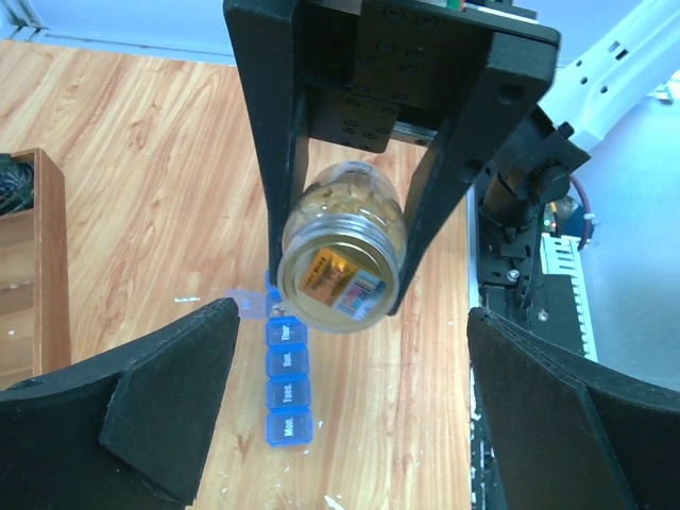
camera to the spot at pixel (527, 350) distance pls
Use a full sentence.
The spot at pixel (527, 350) appears at a camera distance of 98 mm.

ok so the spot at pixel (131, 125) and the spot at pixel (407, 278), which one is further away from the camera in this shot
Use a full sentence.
Out of the spot at pixel (131, 125) and the spot at pixel (407, 278), the one further from the camera is the spot at pixel (131, 125).

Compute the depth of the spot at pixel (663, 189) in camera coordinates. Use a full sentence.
In this image, the depth of the spot at pixel (663, 189) is roughly 533 mm.

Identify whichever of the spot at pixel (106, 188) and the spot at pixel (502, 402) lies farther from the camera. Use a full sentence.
As for the spot at pixel (106, 188) and the spot at pixel (502, 402), the farther away is the spot at pixel (106, 188).

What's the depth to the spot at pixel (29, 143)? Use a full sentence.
The spot at pixel (29, 143) has a depth from the camera of 527 mm.

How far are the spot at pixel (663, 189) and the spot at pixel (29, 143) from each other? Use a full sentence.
The distance separating the spot at pixel (663, 189) and the spot at pixel (29, 143) is roughly 822 mm.

